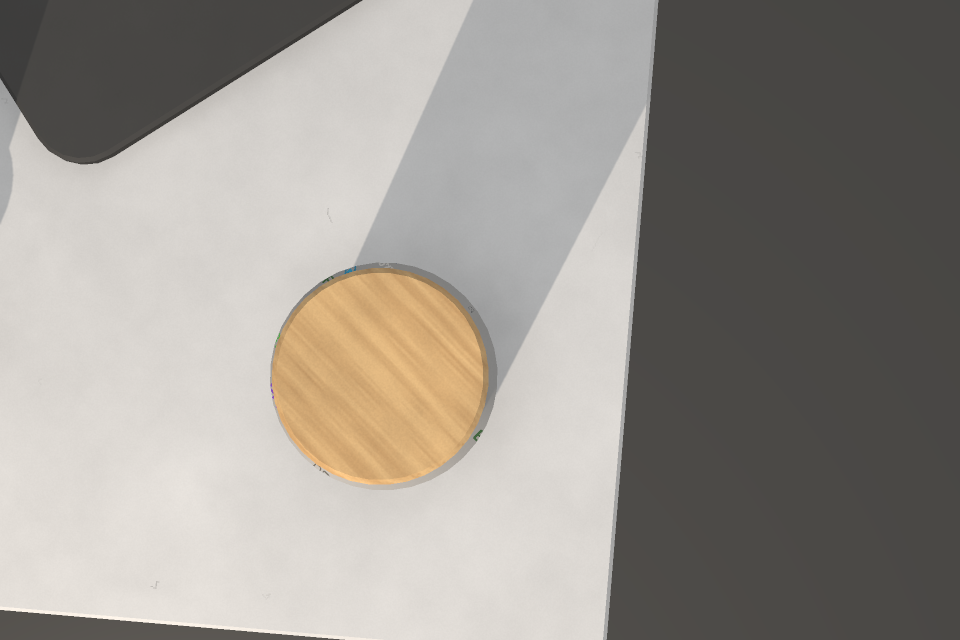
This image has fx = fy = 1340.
What distance separates the jar seen at (x=383, y=376) from the camera? (in centimeters)
Answer:
In this image, the depth of the jar seen at (x=383, y=376) is roughly 50.3 centimetres.
Under 84 centimetres from the camera, the surface at (x=70, y=477)? Reply YES or NO.
Answer:
YES
More than 200 centimetres between the camera and the surface at (x=442, y=272)? Reply YES or NO.
Answer:
NO
What's the camera depth reading for the surface at (x=319, y=26)? (in centimeters)
Answer:
Looking through the camera, the surface at (x=319, y=26) is about 65.9 centimetres away.
depth of the surface at (x=585, y=169)
(in centimeters)
Answer:
The camera is separated from the surface at (x=585, y=169) by 66.0 centimetres.
Checking: how far is the jar seen at (x=383, y=376) from the surface at (x=942, y=177)? (in centimeters)
Answer:
The Euclidean distance from the jar seen at (x=383, y=376) to the surface at (x=942, y=177) measures 101.3 centimetres.
How far back from the lens is the surface at (x=942, y=177)? (in centimeters)
Answer:
The surface at (x=942, y=177) lies at roughly 136.5 centimetres from the camera.
How far from the camera would you say the surface at (x=433, y=531) is? (in centimeters)
Answer:
The distance from the camera to the surface at (x=433, y=531) comes out to 65.2 centimetres.
